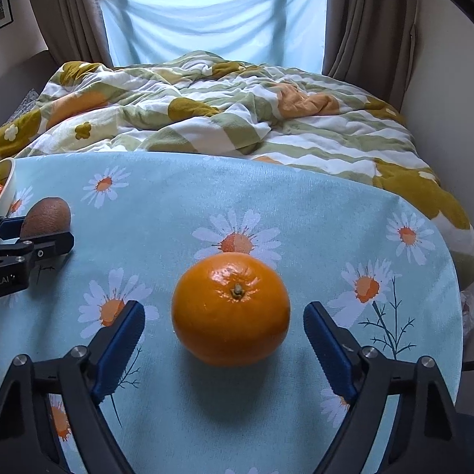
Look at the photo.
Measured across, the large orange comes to 5.5 cm.
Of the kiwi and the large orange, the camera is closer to the large orange.
